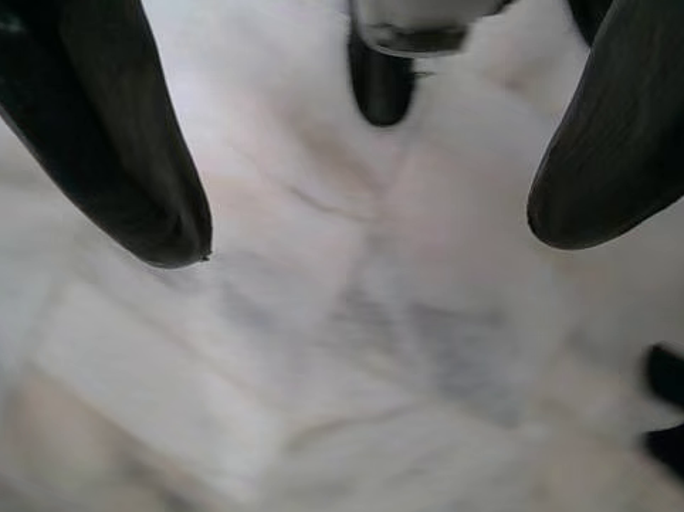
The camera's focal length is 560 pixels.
### Find which of the spot at pixel column 217, row 377 and the spot at pixel column 598, row 236 lies farther from the camera. Use a full sentence.
For the spot at pixel column 217, row 377 versus the spot at pixel column 598, row 236, the deeper object is the spot at pixel column 217, row 377.

### From the camera, how far is the spot at pixel column 263, row 160, in meters? Use a full sentence.
In camera coordinates, the spot at pixel column 263, row 160 has a depth of 0.625 meters.

### Measure how far the spot at pixel column 253, row 271 and the spot at pixel column 349, row 348 are from each other. Measure in meters. Use a full sentence.
The 3D distance between the spot at pixel column 253, row 271 and the spot at pixel column 349, row 348 comes to 0.141 meters.

### Is the spot at pixel column 253, row 271 less than 0.3 meters away from where the picture was taken? (yes/no)
no

### How far back from the lens is the spot at pixel column 419, row 81, in meters? Use a full sentence.
By my estimate, the spot at pixel column 419, row 81 is 0.621 meters from the camera.

